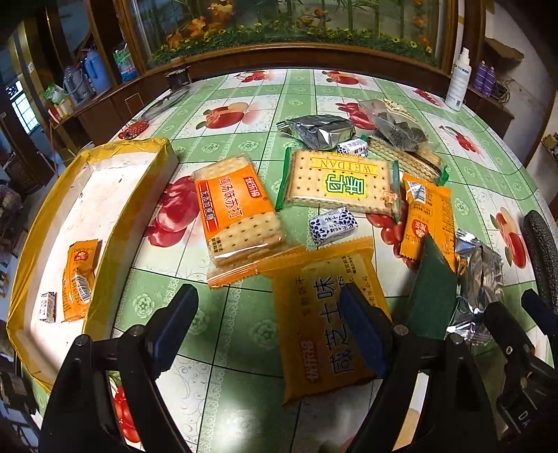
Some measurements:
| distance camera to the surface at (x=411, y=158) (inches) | 7 |
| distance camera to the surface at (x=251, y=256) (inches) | 6 |
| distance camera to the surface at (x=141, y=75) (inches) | 35 |
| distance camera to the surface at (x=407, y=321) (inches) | 4 |
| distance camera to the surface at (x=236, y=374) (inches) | 5 |
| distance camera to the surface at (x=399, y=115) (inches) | 6 |
